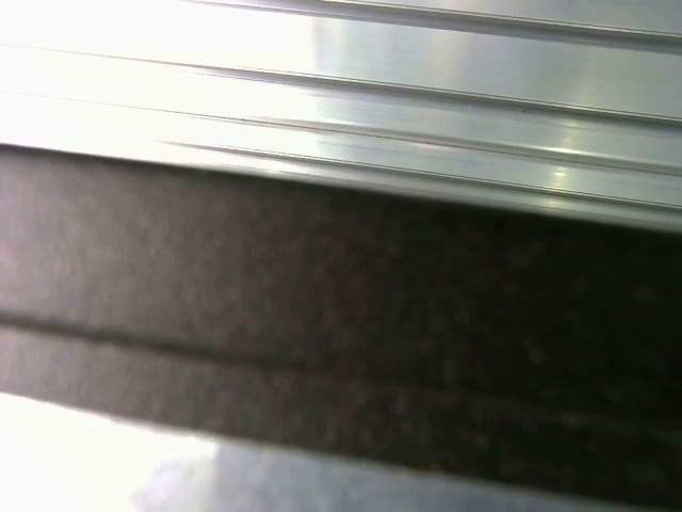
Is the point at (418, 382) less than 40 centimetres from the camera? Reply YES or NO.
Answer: YES.
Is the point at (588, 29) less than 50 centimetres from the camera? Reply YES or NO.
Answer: YES.
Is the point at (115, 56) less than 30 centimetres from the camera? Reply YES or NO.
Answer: YES.
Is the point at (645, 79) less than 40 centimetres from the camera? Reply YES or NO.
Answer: YES.
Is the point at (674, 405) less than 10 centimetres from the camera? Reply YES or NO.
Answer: NO.
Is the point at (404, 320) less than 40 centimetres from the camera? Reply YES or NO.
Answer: YES.
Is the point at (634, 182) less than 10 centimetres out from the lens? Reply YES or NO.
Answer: NO.
